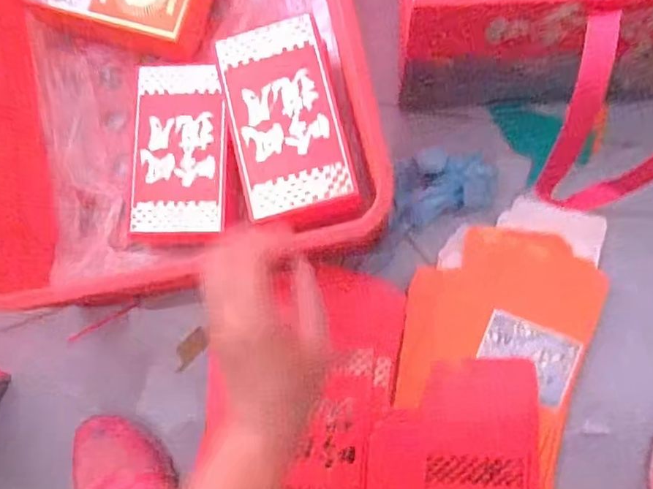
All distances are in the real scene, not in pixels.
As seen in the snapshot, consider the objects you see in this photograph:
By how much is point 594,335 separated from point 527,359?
8.0 centimetres

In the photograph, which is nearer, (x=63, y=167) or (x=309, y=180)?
(x=309, y=180)

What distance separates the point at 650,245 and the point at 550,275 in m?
0.105

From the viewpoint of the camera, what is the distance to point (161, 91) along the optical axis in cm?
55.3

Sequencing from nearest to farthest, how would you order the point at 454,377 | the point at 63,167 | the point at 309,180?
1. the point at 309,180
2. the point at 454,377
3. the point at 63,167

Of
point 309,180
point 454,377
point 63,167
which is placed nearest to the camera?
point 309,180

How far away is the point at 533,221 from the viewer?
22.37 inches

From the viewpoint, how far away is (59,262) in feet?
1.827

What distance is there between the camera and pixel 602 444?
0.546 meters

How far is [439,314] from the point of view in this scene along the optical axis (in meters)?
0.544

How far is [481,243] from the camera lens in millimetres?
554

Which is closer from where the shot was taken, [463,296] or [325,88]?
[325,88]

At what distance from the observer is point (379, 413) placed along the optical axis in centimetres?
53.4

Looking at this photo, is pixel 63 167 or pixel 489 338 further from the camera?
pixel 63 167

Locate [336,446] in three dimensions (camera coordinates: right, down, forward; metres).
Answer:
(0.009, 0.187, 0.531)

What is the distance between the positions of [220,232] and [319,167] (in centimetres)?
11.9

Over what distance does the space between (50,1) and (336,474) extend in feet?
1.744

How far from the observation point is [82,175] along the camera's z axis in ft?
1.928

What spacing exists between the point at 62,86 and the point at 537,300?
20.56 inches

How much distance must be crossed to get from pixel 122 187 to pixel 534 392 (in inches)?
17.56

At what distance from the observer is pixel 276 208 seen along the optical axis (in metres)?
0.469

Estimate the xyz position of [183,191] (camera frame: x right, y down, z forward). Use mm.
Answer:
(-132, -49, 531)

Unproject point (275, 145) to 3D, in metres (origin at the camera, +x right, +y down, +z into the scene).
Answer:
(-0.042, -0.082, 0.477)
